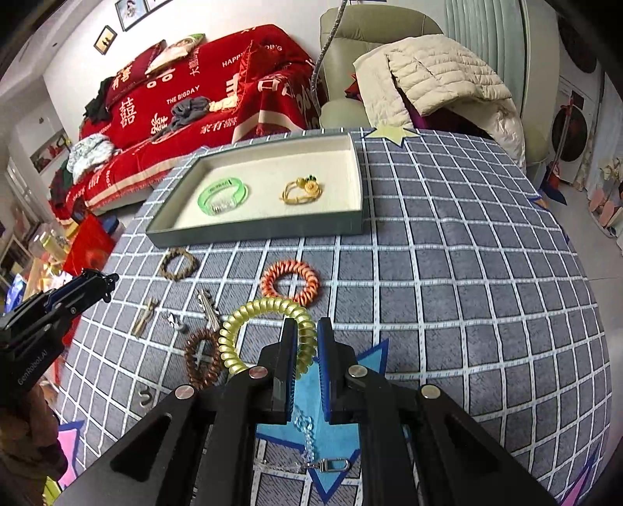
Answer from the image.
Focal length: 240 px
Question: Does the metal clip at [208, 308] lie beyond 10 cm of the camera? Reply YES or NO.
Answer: YES

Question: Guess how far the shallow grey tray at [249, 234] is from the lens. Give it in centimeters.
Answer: 26.6 cm

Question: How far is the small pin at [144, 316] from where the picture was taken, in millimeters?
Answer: 235 mm

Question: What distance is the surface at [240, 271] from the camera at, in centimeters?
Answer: 25.1 cm

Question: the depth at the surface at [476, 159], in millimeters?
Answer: 320 mm

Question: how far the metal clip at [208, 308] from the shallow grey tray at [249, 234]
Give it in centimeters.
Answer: 9.6 cm

